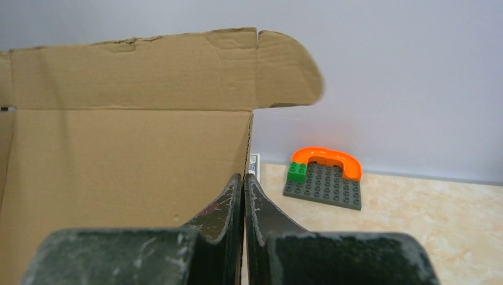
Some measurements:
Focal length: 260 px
fingertip-to-green brick near <296, 172> distance	0.320 metres
the grey baseplate near <324, 184> from gripper fingertips	0.338 metres
